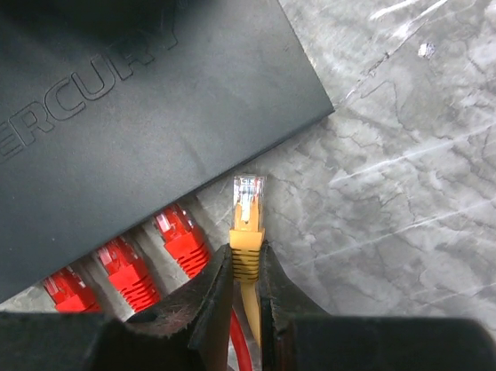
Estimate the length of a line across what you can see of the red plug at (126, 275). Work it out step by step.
Physical size: about 1.5 cm
Opposite edges: (112, 282), (146, 266)
Apparent size = sqrt((146 - 112)^2 + (282 - 266)^2) = 38 px
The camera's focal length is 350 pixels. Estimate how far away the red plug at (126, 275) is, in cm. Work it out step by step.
Distance from the camera = focal length * physical size / apparent size = 350 * 1.5 / 38 = 13.8 cm
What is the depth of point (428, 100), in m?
0.133
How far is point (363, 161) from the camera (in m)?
0.140
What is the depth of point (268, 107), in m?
0.122
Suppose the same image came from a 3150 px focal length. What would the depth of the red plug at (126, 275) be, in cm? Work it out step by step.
Distance from the camera = focal length * physical size / apparent size = 3150 * 1.5 / 38 = 124.3 cm
